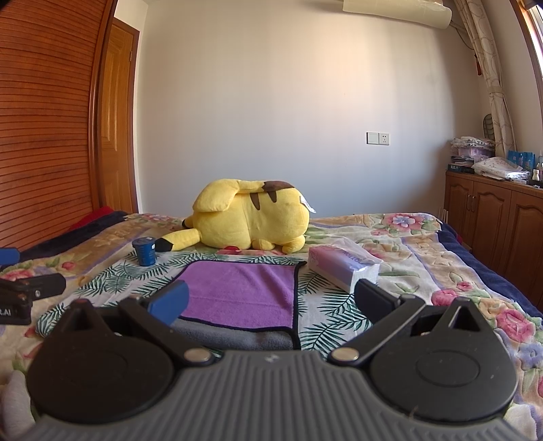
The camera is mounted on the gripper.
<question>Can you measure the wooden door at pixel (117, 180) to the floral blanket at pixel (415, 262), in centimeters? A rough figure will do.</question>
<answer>192</answer>
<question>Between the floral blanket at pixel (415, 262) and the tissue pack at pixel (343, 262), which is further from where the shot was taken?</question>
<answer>floral blanket</answer>
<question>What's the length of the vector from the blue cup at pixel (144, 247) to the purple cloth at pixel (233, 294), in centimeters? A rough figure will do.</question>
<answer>28</answer>
